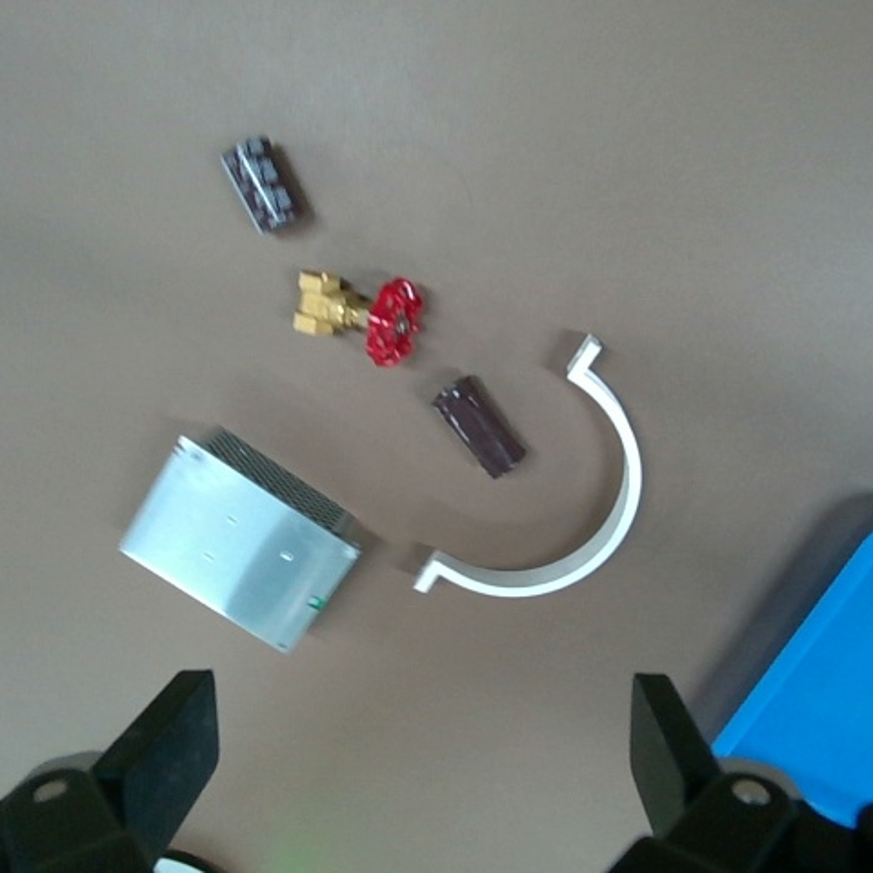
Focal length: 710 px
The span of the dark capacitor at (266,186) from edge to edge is 27 mm.
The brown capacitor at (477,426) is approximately 30 mm in width.
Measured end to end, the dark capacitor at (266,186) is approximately 51 mm.
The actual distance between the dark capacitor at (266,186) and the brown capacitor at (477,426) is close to 182 mm.
